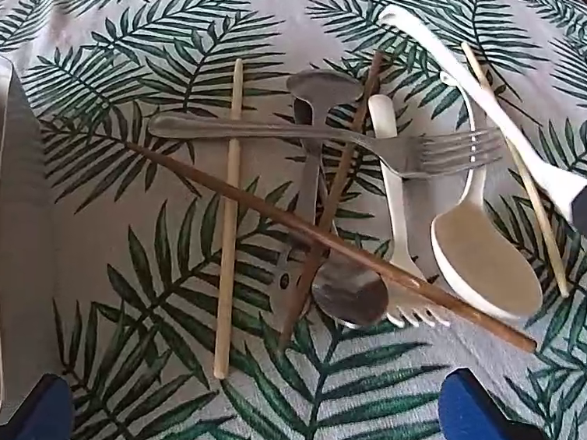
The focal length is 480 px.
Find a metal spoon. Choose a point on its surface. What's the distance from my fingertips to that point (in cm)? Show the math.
Where the fingertips would meet: pixel (255, 370), depth ≈ 13.1 cm
Metal spoon: pixel (351, 296), depth ≈ 18.7 cm
Forward = object depth − fingertip depth = 18.7 − 13.1 = 5.6 cm
Right of the fingertips ≈ 3.8 cm
Down from the fingertips ≈ -1.5 cm
Total distance = √(forward² + right² + down²) = √(5.6² + 3.8² + (-1.5)²) = 6.9 cm
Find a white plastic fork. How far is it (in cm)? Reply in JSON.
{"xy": [394, 198], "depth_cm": 21.6}
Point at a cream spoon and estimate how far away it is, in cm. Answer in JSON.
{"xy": [483, 261], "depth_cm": 17.2}
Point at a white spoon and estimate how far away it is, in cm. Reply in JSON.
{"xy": [491, 105], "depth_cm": 24.5}
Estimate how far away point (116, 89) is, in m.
0.27
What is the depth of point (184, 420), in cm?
16.3
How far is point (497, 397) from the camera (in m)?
0.16
